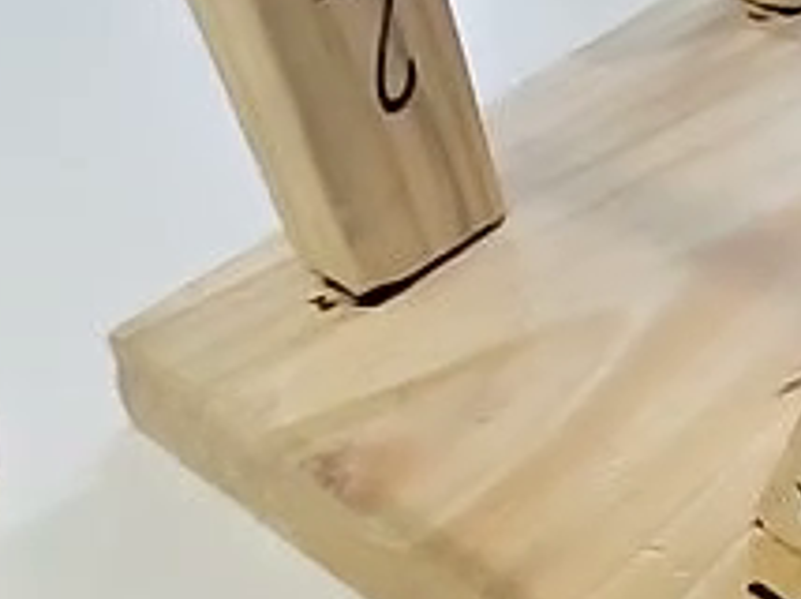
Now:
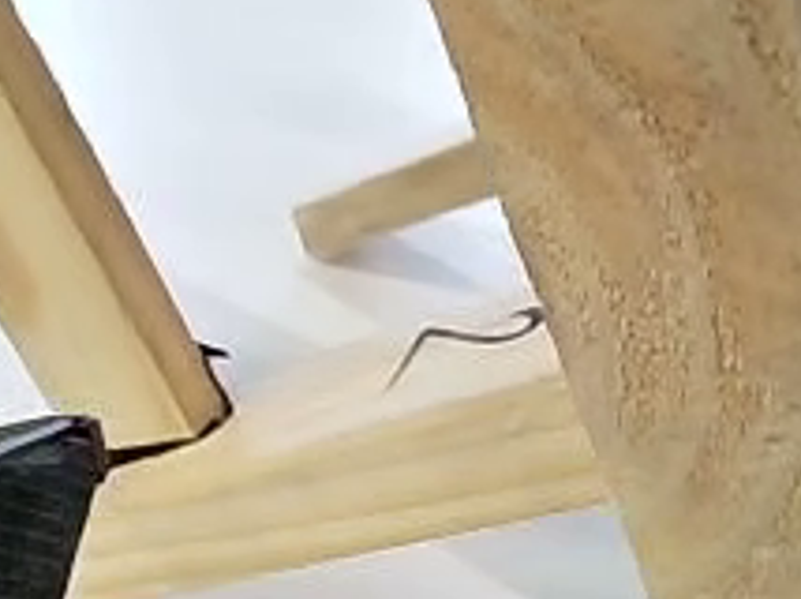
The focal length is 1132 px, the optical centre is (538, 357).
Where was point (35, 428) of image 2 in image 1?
on the gripper
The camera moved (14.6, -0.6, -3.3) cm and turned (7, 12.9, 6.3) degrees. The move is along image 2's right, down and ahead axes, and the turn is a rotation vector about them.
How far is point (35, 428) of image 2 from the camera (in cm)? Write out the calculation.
In image 1: it moves with the camera, so can't triangulate
Depth ≈ 9.1 cm
